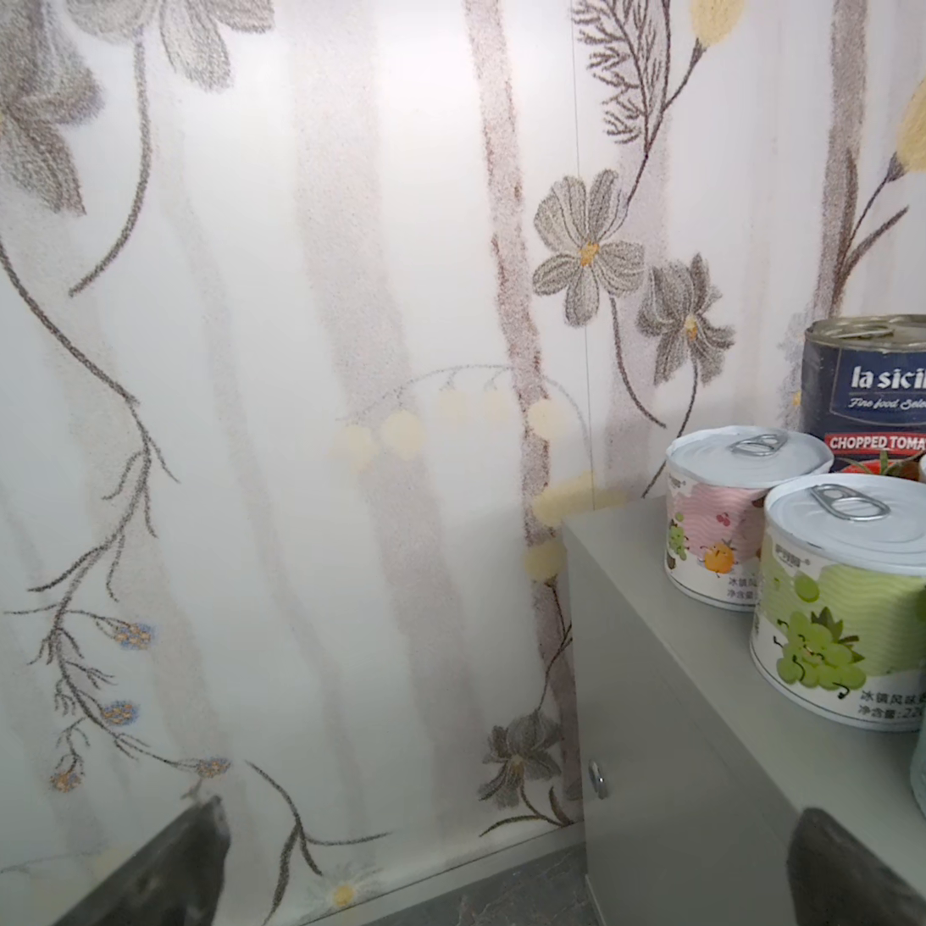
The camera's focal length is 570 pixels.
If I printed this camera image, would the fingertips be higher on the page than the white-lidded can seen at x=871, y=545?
No
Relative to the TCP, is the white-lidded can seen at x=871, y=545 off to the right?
Yes
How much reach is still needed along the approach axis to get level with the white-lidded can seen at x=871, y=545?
105 mm
